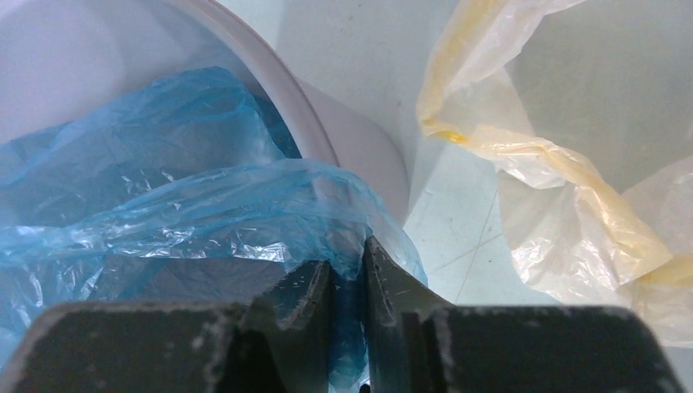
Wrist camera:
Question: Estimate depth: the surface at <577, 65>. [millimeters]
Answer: 310 mm

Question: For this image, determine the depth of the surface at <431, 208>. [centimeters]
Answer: 37.2 cm

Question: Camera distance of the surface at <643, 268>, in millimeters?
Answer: 227 mm

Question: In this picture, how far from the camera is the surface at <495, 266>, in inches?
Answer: 14.1 in

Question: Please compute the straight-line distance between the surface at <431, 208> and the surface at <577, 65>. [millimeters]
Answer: 184 mm

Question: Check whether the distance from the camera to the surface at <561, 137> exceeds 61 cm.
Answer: no

